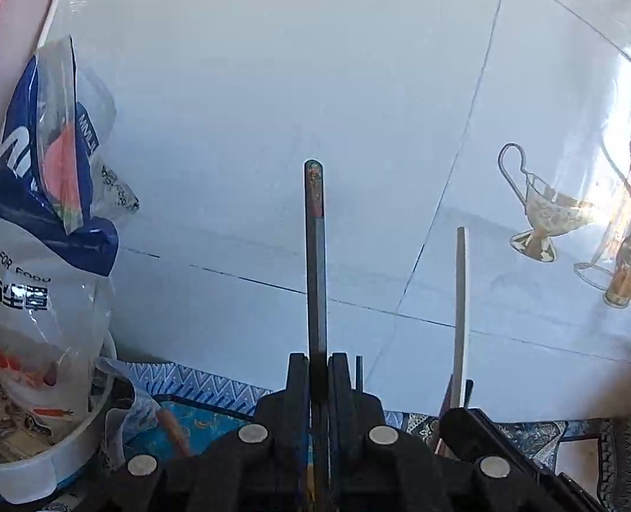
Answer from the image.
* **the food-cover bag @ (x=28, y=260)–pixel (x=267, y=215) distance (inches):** 6
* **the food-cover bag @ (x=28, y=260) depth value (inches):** 6
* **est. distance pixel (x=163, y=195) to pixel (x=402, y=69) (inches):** 7
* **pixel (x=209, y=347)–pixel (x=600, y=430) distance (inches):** 21
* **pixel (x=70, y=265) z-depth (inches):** 6
